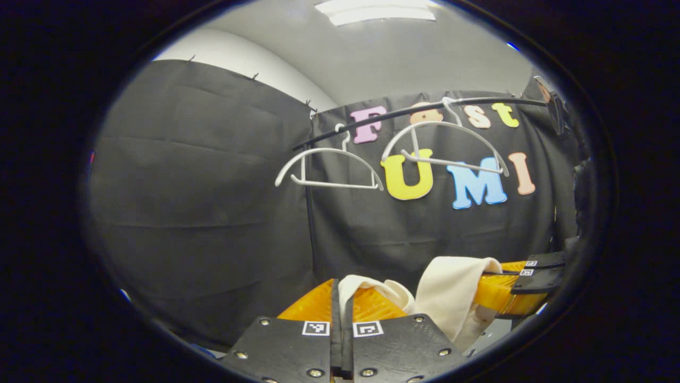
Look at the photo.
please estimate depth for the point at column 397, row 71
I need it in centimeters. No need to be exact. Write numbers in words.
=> One hundred eighty-one centimetres.
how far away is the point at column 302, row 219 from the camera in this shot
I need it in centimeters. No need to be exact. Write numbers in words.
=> One hundred three centimetres.
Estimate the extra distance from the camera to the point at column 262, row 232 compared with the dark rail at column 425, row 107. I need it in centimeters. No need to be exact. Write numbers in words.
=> Forty-six centimetres.
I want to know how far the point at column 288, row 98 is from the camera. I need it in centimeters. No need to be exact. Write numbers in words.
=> One hundred fifteen centimetres.
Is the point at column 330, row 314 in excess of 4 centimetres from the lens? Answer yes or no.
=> Yes.
